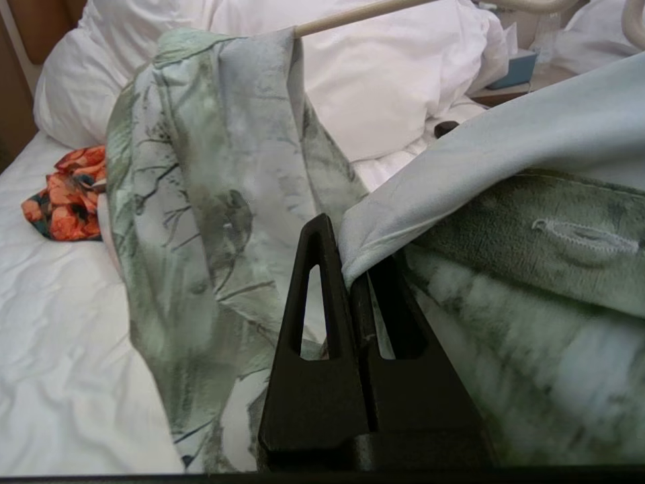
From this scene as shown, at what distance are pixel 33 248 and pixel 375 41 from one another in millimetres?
717

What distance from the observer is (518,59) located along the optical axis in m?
1.375

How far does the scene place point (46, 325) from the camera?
0.552 metres

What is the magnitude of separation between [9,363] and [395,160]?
28.83 inches

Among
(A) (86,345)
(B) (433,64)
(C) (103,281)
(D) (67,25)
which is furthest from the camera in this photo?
(D) (67,25)

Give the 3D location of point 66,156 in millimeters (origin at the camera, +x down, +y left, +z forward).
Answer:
(-184, 553, 901)

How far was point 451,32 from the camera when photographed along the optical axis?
0.927 metres

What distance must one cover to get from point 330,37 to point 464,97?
57.4 cm

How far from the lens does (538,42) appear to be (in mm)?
1540

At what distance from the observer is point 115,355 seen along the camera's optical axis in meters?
0.507

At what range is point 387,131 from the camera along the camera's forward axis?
872 millimetres

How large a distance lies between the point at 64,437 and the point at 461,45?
0.980 metres

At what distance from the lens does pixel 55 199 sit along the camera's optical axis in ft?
2.368

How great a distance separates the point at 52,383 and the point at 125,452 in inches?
5.54

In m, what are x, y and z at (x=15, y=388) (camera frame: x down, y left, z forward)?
(0.167, 0.351, 0.467)

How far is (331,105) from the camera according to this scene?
2.647 ft

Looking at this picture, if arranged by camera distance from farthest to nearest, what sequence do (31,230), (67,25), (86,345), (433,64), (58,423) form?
(67,25) → (433,64) → (31,230) → (86,345) → (58,423)

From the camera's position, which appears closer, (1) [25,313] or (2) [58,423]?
(2) [58,423]

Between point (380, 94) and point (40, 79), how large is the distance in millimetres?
844

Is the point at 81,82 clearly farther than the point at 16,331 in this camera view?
Yes

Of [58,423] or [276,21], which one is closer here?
[58,423]

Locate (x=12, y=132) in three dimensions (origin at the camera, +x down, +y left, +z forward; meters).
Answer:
(-0.441, 1.244, 1.652)

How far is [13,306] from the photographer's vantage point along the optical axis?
582mm
